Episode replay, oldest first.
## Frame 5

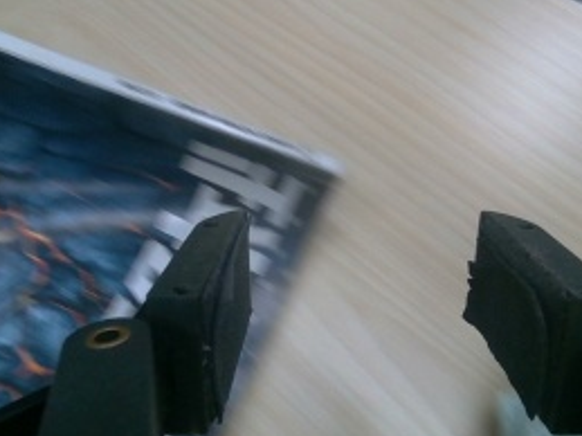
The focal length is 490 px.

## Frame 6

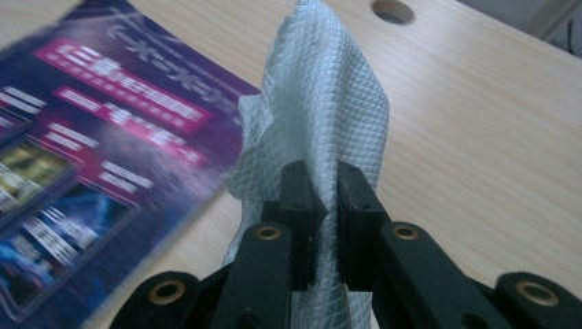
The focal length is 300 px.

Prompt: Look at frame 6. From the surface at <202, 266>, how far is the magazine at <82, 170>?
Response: 9.2 centimetres.

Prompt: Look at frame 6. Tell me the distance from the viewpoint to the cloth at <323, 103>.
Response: 9.6 centimetres.

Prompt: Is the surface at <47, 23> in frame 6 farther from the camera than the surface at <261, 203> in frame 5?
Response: Yes.

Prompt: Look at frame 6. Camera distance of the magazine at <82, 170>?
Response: 17.7 centimetres.

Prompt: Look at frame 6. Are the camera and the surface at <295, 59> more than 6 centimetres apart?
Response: Yes.

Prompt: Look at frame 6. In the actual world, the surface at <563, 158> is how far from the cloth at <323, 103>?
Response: 26.9 centimetres.

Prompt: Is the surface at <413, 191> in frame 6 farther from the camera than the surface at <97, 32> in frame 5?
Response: No.

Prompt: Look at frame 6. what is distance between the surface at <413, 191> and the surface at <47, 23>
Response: 32.1 centimetres.

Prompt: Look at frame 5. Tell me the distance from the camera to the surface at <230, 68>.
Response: 24.3 centimetres.

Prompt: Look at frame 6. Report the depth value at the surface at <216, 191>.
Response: 18.5 centimetres.

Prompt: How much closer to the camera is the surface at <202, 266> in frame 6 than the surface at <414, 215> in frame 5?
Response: 3.9 centimetres.

